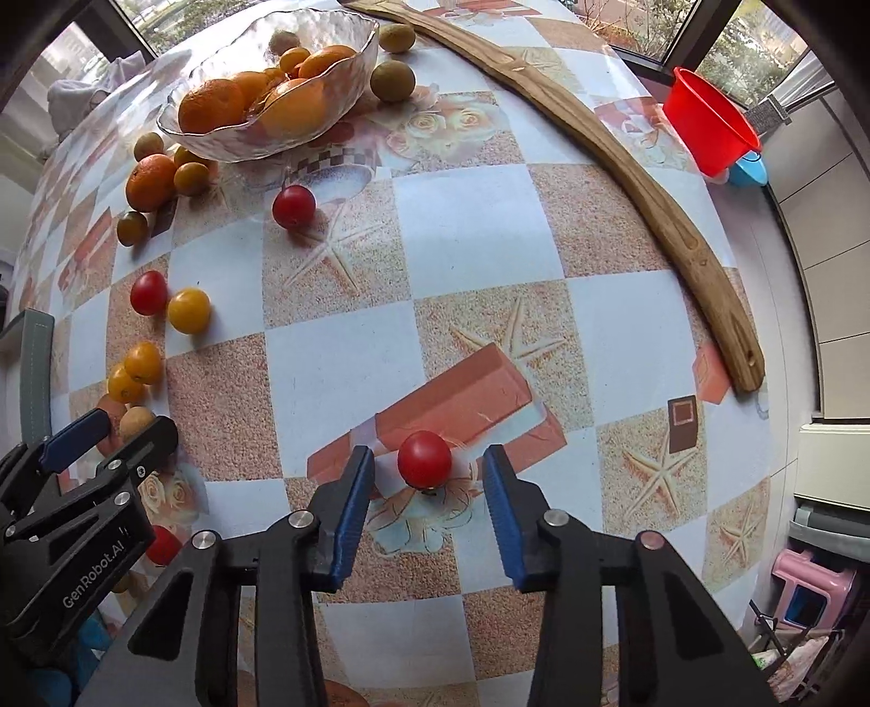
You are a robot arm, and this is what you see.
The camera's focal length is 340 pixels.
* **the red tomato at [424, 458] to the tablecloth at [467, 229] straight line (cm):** 9.6
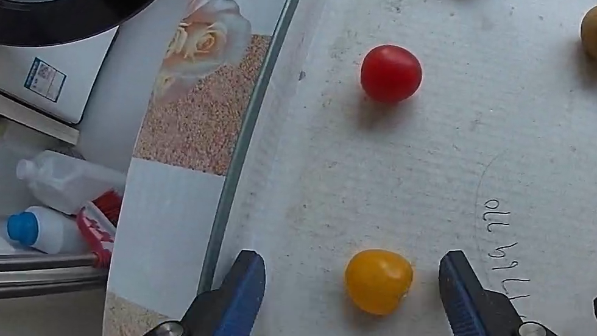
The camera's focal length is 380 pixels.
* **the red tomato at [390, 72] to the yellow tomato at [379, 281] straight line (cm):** 6.9
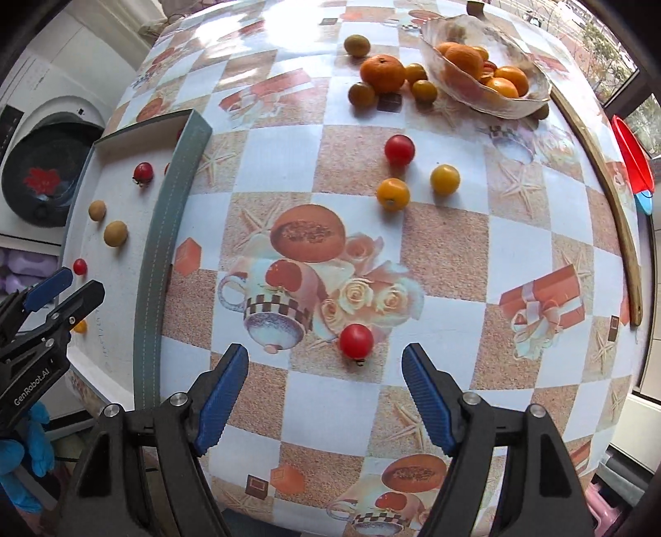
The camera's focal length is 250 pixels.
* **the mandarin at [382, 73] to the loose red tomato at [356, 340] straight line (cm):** 20.0
